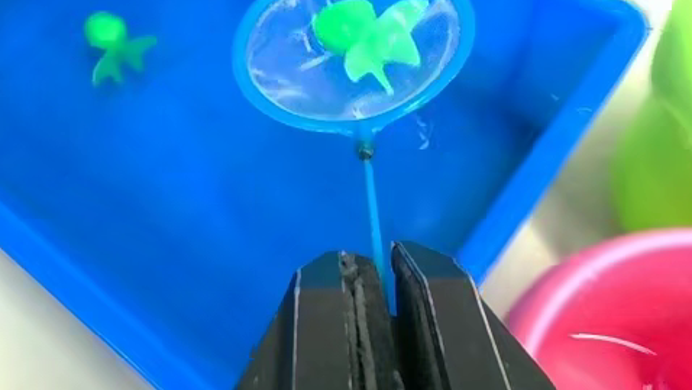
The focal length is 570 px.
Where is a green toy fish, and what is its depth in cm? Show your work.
Pixel: (349, 28)
Endpoints: (322, 45), (416, 45)
Size in the image = 416 - 322 = 94 px
Physical size ≈ 3.0 cm
Depth = focal length * physical size / size in the image = 570 * 3.0 / 94 = 18.2 cm
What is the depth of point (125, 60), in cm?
26.5
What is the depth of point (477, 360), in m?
0.062
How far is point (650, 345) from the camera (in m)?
0.191
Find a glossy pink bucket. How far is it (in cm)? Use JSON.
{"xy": [671, 335], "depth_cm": 18.4}
